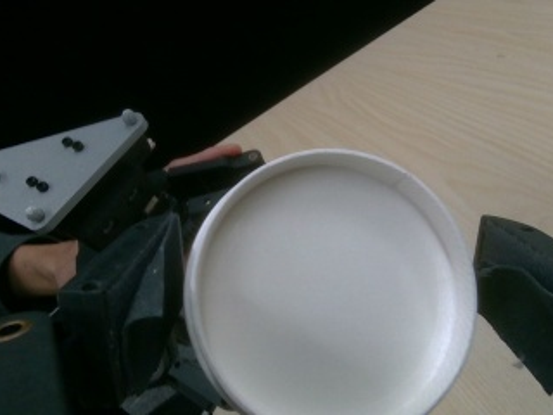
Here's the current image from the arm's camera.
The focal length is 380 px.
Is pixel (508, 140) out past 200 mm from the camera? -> Yes
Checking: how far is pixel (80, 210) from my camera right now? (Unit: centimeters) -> Approximately 16.8 cm
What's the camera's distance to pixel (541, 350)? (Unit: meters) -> Approximately 0.071 m
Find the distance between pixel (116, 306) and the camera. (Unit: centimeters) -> Approximately 6.6 cm
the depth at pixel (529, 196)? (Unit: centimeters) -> Approximately 25.6 cm
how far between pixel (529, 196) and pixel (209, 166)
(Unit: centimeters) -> Approximately 22.1 cm
